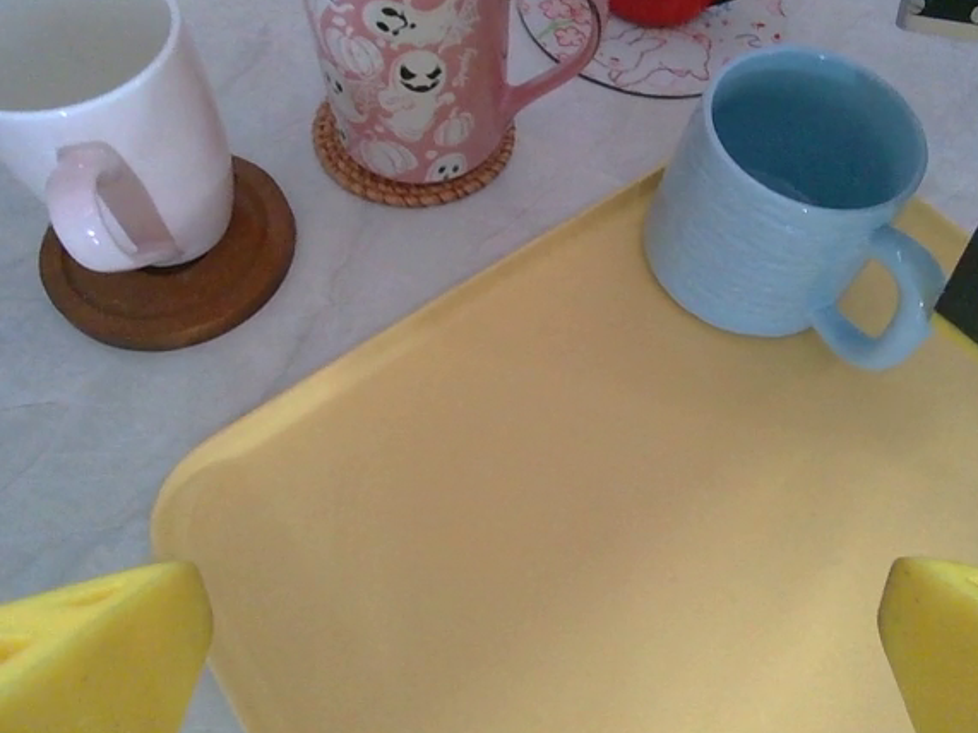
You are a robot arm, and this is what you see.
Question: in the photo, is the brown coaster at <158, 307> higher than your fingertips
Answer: Yep

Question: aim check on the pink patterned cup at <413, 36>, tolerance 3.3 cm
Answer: Nope

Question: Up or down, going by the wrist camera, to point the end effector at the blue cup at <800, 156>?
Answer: Up

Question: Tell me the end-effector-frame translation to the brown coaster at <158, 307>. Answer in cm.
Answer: Left 16.6 cm; down 4.2 cm; forward 20.2 cm

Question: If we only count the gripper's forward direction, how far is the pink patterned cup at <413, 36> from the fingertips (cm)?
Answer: 21.6 cm

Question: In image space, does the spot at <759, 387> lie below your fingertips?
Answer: Nope

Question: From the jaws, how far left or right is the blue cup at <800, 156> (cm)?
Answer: Right 12.7 cm

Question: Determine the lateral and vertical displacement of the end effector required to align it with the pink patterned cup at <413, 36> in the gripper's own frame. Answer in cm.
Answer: Left 4.8 cm; up 6.5 cm

